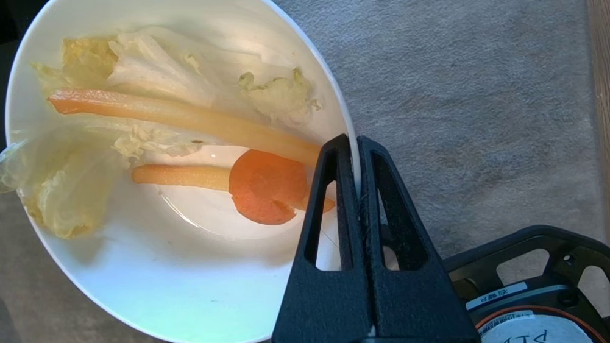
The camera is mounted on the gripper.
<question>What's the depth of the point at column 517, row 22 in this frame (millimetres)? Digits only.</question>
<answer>644</answer>
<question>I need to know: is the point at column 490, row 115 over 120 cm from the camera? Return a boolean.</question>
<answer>False</answer>
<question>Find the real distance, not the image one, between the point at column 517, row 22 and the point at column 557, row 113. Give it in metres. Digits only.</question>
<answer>0.175</answer>
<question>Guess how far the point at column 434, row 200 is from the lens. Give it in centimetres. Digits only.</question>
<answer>76.6</answer>
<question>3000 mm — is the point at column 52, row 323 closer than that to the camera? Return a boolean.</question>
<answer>True</answer>
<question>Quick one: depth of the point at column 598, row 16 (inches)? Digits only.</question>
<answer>24.0</answer>
